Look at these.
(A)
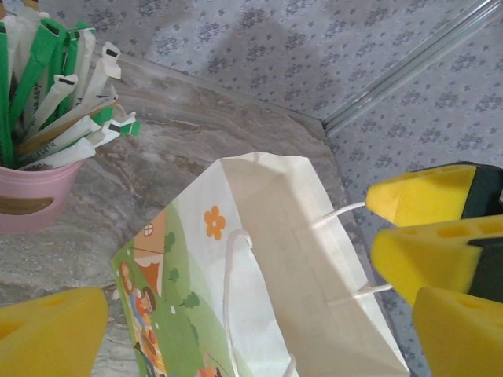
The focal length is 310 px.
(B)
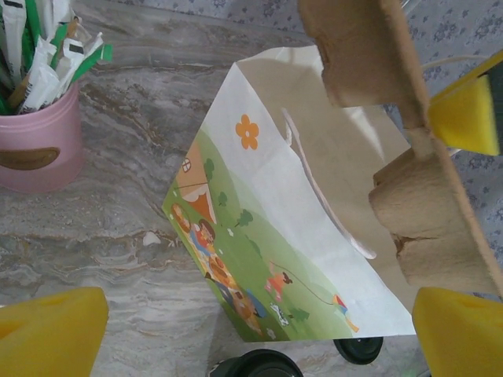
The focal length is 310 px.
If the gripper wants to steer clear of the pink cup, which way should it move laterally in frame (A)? right
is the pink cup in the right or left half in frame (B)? left
